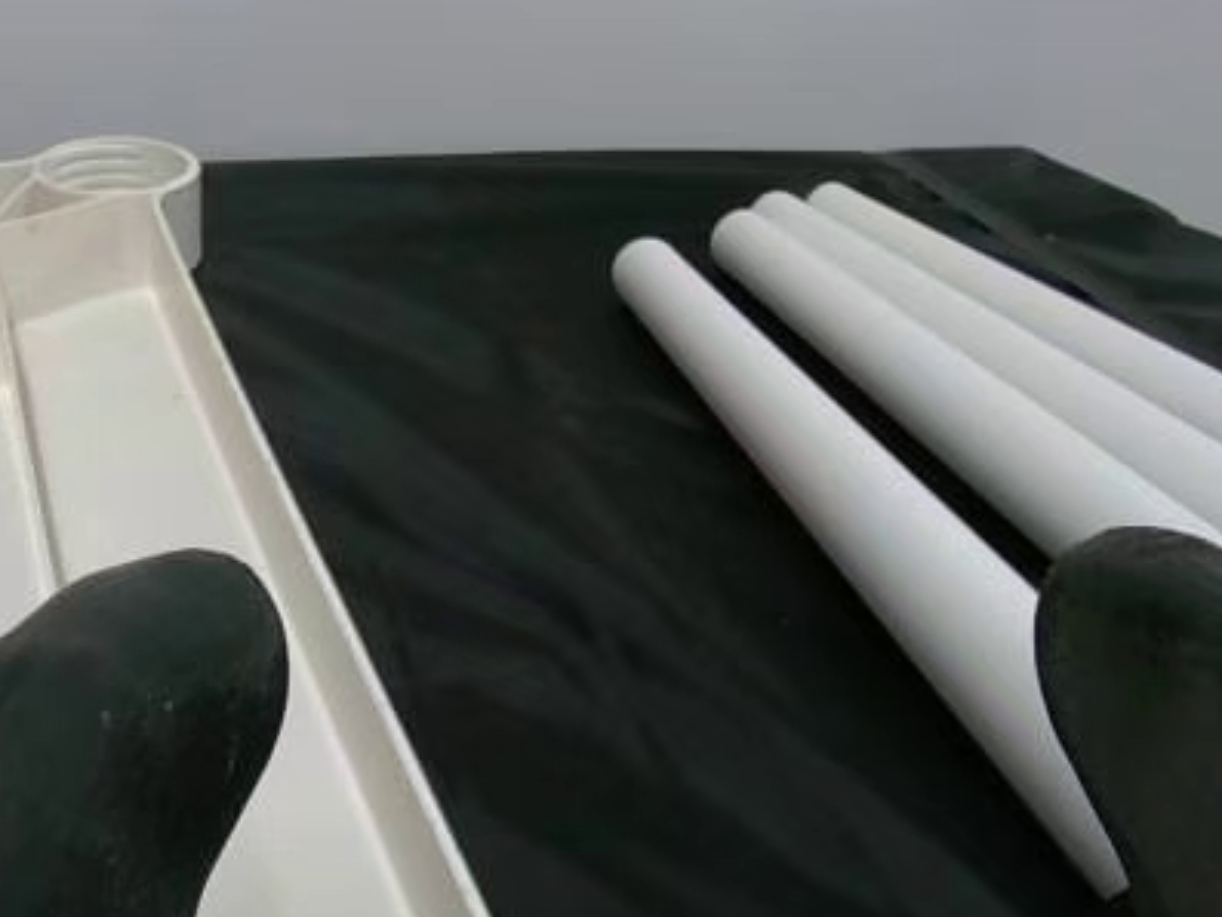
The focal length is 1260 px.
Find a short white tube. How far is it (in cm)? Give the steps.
Pixel: (934, 583)
Edge pixels: (852, 586), (946, 511)
Size in pixels = √((946 − 852)² + (586 − 511)²) = 120 px
True size ≈ 2.7 cm
Depth = focal length × true size / size in pixels = 1260 × 2.7 / 120 = 28.4 cm
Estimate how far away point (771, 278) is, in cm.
42.0
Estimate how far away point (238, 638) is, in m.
0.091
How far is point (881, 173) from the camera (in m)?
0.613
